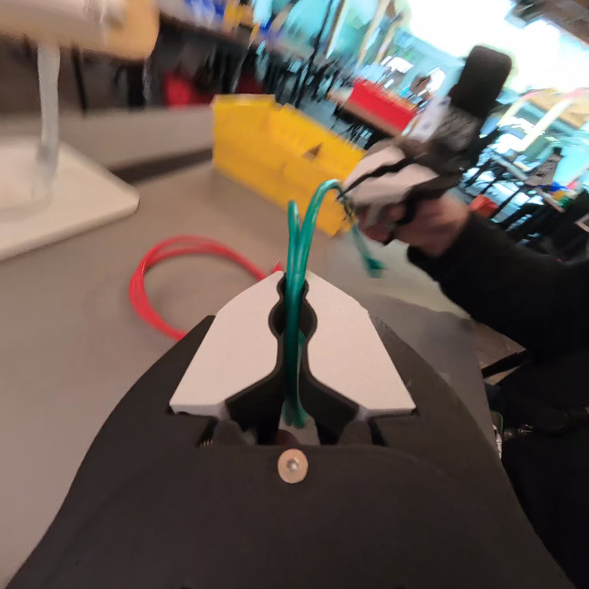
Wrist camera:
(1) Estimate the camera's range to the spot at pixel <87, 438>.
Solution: 0.5 ft
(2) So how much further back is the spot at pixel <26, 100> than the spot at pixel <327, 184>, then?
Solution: 4.6 ft
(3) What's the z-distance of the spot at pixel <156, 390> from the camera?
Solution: 0.2 ft
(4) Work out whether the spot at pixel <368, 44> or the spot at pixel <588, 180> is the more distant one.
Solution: the spot at pixel <368, 44>
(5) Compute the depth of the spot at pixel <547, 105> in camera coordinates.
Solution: 14.2 ft
